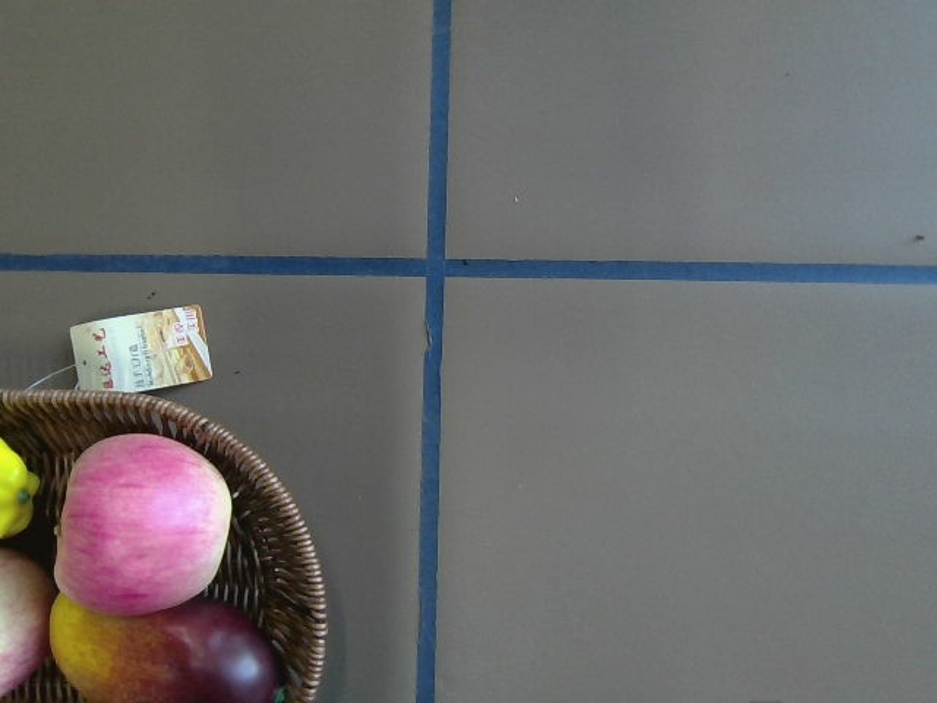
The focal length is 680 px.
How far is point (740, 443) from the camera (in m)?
0.37
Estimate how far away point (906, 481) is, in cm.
36.2
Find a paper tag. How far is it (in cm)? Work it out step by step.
Pixel: (148, 350)
Edge pixels: (76, 362), (205, 341)
Size in the image = √((205 − 76)² + (362 − 341)²) = 131 px
Real size ≈ 7.0 cm
Distance = focal length × real size ÷ size in the image = 680 × 7.0 ÷ 131 = 36.3 cm
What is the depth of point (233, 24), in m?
0.38
